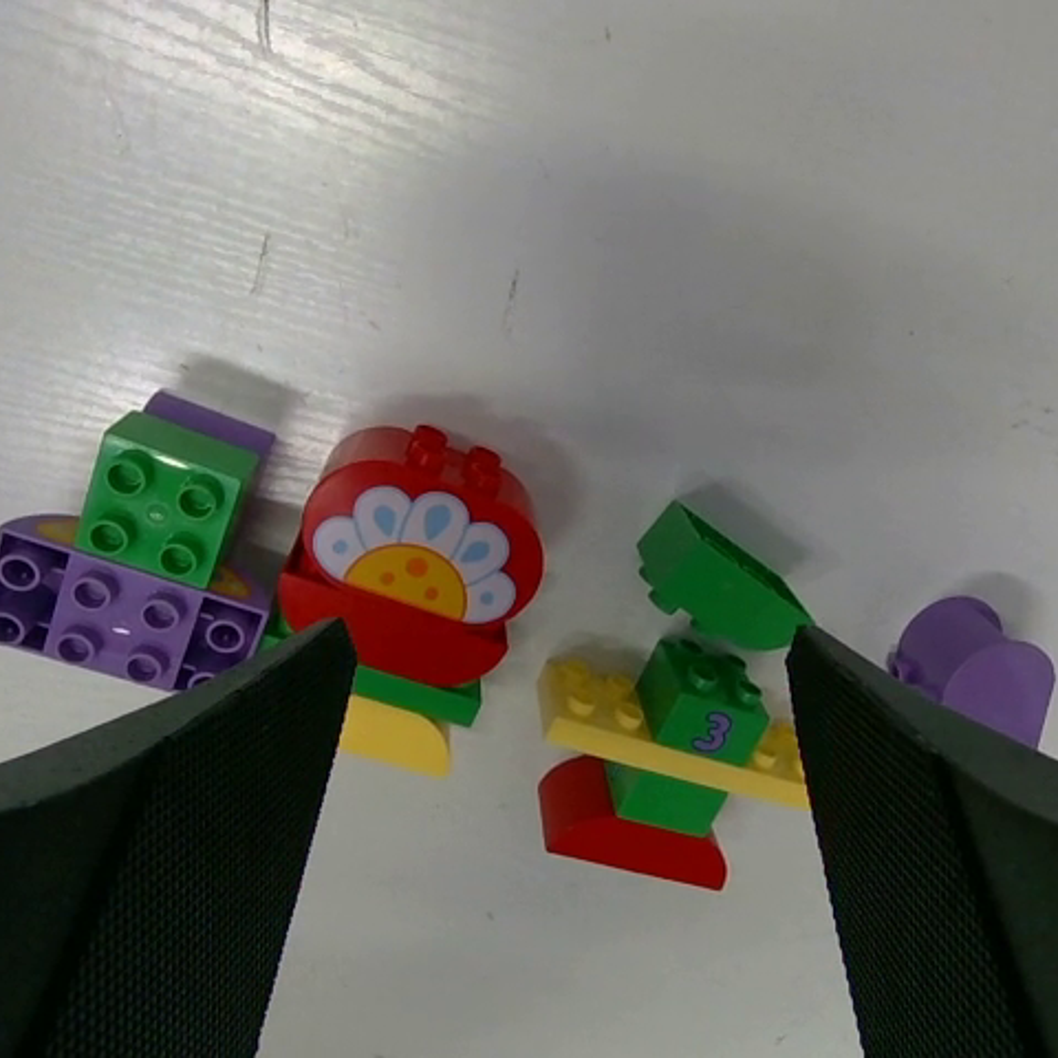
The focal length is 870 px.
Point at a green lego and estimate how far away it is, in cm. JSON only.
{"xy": [170, 486], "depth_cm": 20.1}
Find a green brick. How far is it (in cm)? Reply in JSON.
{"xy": [704, 710], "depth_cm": 25.6}
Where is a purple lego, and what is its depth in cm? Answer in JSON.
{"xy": [992, 677], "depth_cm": 26.6}
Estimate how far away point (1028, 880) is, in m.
0.067
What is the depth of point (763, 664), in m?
0.290
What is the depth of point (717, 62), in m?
0.217
